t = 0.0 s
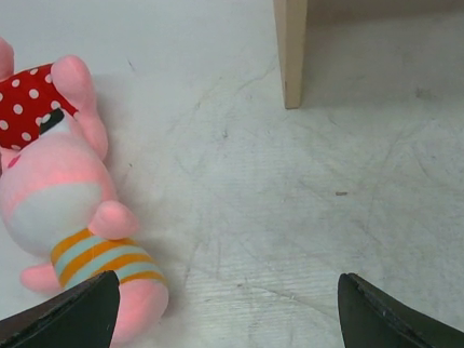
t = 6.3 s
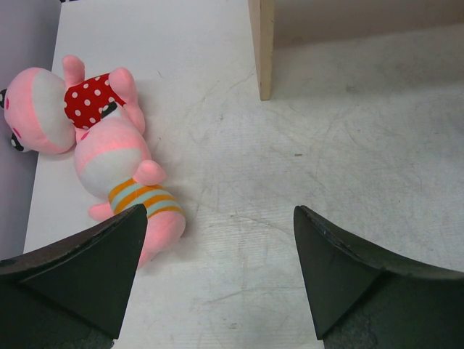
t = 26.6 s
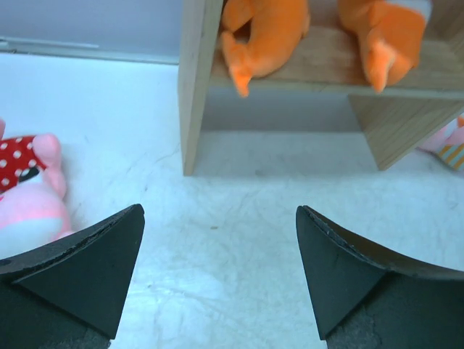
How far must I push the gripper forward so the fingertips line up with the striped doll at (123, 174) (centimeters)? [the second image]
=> About 12.2 centimeters
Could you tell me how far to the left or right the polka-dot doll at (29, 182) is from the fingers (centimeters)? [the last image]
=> Left by 23.8 centimeters
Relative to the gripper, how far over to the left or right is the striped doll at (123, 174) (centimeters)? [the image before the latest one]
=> Left by 11.7 centimeters
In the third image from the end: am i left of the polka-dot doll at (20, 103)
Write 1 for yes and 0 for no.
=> 0
